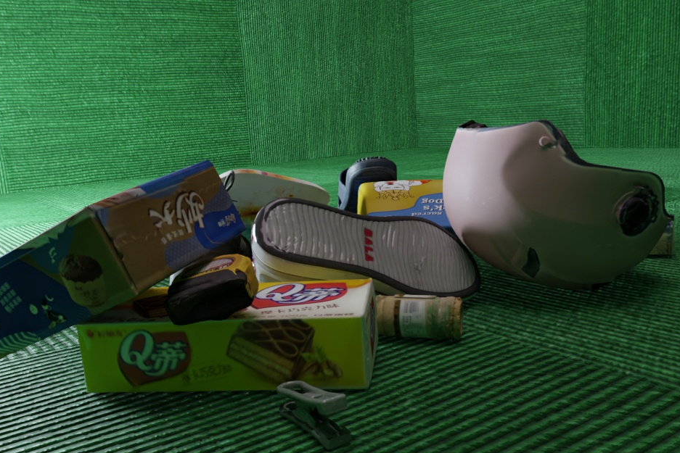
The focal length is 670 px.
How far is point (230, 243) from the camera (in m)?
0.788
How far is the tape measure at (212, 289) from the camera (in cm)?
50.1
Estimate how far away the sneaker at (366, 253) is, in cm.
70.0
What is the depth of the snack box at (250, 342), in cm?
56.0
